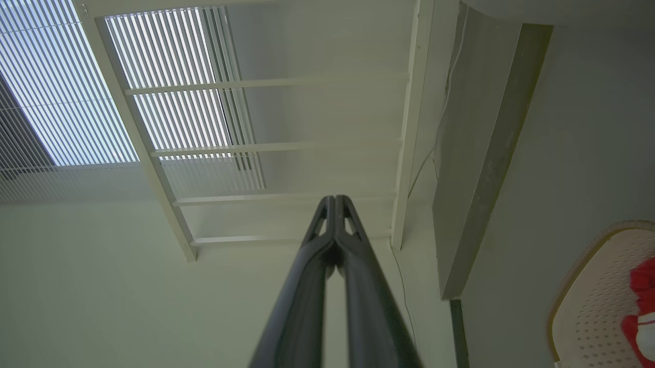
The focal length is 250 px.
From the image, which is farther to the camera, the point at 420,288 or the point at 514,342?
the point at 420,288

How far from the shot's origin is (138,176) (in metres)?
1.150

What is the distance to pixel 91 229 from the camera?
1.132 m

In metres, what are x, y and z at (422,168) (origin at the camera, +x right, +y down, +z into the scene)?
(0.405, -0.060, 1.061)

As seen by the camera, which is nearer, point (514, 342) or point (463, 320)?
point (514, 342)

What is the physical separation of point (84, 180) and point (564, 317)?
5.746 feet

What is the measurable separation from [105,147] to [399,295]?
143.7 cm

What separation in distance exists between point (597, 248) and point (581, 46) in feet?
1.286

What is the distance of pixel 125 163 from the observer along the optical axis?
44.48 inches

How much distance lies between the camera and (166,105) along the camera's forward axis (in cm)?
80.8

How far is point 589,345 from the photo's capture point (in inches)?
14.01

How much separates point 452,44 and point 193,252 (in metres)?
1.259

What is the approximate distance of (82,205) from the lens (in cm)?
117.6

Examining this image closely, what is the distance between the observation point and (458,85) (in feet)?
2.545

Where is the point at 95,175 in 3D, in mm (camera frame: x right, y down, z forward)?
(-1105, -36, 1151)

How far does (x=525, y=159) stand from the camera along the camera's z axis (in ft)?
1.986

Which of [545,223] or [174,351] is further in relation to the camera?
[174,351]

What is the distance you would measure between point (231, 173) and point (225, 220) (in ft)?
0.671

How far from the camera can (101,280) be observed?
104.8 centimetres

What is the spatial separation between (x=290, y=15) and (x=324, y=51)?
0.155 metres

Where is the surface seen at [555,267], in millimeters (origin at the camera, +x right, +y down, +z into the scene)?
(502, 185, 530)
